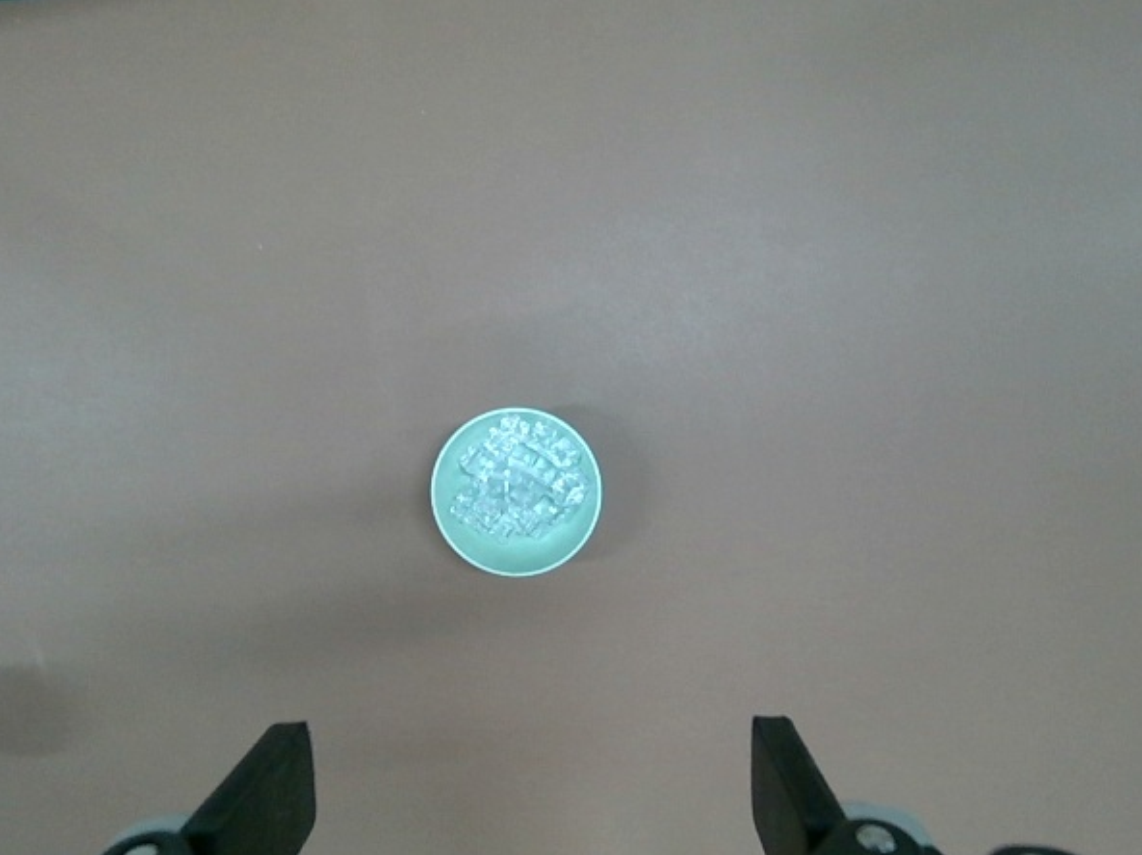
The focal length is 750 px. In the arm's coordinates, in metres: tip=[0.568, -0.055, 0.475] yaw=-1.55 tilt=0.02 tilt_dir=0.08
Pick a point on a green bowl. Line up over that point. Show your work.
Green bowl: pixel (524, 555)
Where the gripper would land: (564, 483)
Gap right in the picture ≈ -0.033 m
Gap up in the picture ≈ -0.057 m
Picture right, in the arm's axes = (cos(yaw), sin(yaw)) = (cos(-1.55), sin(-1.55)) = (0.021, -1.000)
Picture up, in the arm's axes = (-sin(yaw), cos(yaw)) = (1.000, 0.021)
Move = gap right × picture right + gap up × picture up = -0.033 × (0.021, -1.000) + (-0.057) × (1.000, 0.021) = (-0.058, 0.032) m
New position = tip + move = (0.568, -0.055) + (-0.058, 0.032) = (0.510, -0.023) m
Distance to move = √((-0.058)² + 0.032²) = 0.066 m
Lined up already (within 0.02 m)? 0.066 ≥ 0.02, so no
